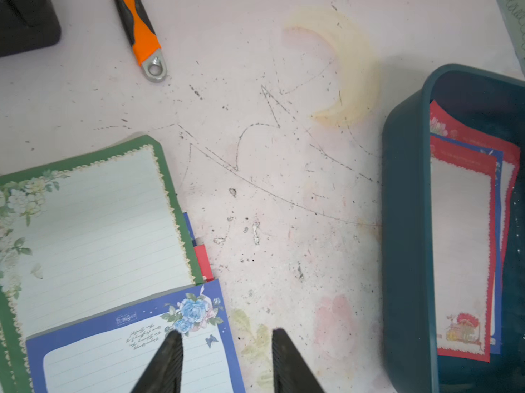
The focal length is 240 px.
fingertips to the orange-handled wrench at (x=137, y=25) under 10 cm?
no
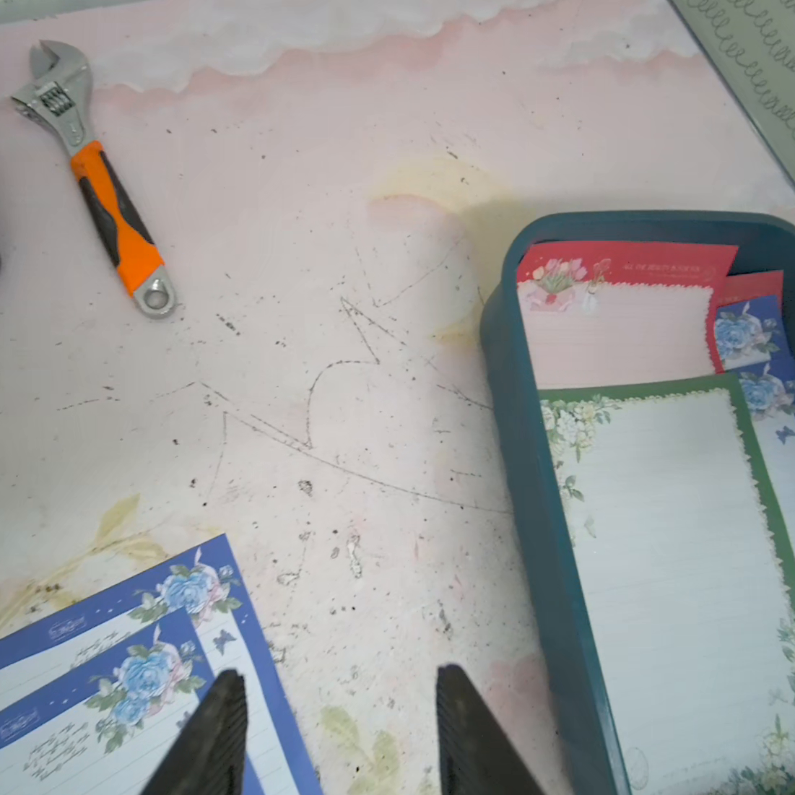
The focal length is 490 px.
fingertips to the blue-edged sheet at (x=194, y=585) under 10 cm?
no
